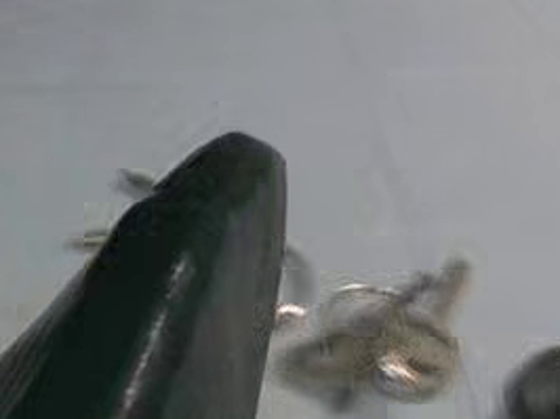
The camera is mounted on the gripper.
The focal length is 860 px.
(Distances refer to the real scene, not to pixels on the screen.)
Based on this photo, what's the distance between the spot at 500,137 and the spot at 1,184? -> Roughly 18.1 cm in a straight line.
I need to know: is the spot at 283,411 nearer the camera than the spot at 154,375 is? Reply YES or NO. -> NO
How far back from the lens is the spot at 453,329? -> 23.2 cm.
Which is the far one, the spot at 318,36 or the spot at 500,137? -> The farther one is the spot at 318,36.
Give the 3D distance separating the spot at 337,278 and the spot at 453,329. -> Around 3.6 cm.
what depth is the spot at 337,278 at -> 24.7 cm or so.
